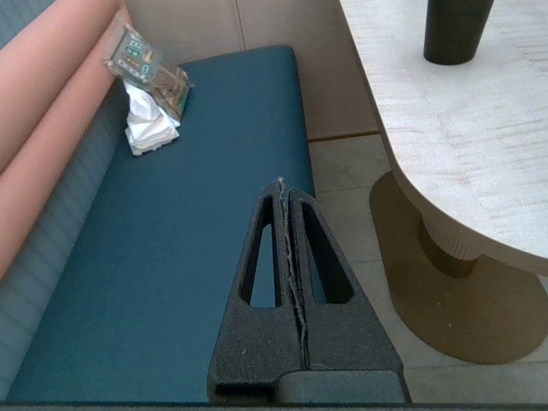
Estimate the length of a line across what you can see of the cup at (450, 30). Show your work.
True span: about 6.4 cm
Opposite edges: (426, 29), (481, 33)
Span in pixels = sqrt((481 - 426)^2 + (33 - 29)^2) = 55 px
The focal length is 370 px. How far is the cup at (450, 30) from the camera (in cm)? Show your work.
Depth = focal length * true span / span in pixels = 370 * 6.4 / 55 = 43.1 cm
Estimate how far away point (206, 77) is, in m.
1.283
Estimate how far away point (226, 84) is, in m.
1.217
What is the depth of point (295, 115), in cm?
103.9
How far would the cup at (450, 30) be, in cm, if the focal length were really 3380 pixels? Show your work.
Depth = focal length * true span / span in pixels = 3380 * 6.4 / 55 = 393.3 cm
